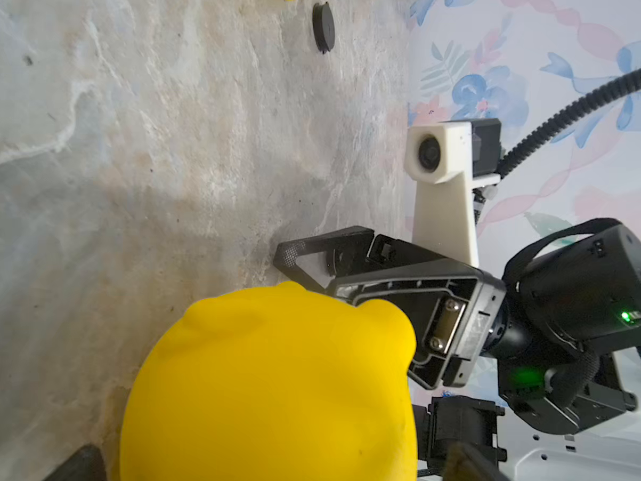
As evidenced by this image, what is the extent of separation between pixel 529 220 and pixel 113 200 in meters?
0.751

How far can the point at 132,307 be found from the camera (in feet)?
0.419

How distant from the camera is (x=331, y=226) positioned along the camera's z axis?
33.9 cm

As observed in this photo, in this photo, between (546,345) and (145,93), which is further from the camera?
(546,345)

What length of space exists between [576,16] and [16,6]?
0.853 meters

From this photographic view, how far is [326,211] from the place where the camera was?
12.90 inches

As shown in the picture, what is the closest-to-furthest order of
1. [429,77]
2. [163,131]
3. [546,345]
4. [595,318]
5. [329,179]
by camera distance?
[163,131] < [595,318] < [546,345] < [329,179] < [429,77]

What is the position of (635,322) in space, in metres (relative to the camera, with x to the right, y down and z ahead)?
(0.166, 0.041, 0.211)

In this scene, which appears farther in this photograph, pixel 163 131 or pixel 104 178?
pixel 163 131

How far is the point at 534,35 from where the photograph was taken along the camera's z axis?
0.719 m

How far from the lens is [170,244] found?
0.147 m

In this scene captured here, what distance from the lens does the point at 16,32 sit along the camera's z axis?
0.304ft

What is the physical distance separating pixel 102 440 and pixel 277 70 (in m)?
0.217

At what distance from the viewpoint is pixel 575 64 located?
27.41 inches

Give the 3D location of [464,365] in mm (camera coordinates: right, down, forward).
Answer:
(76, 64, 202)

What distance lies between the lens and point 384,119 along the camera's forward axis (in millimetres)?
548

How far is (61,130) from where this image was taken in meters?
0.104

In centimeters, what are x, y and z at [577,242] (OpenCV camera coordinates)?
(15.2, 0.2, 23.5)

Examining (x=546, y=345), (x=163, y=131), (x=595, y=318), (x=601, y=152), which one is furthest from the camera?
(x=601, y=152)

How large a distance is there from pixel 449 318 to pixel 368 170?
1.006 ft

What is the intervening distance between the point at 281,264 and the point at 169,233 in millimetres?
96

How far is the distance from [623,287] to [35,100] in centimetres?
27.5

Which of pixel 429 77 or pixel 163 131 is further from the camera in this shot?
pixel 429 77
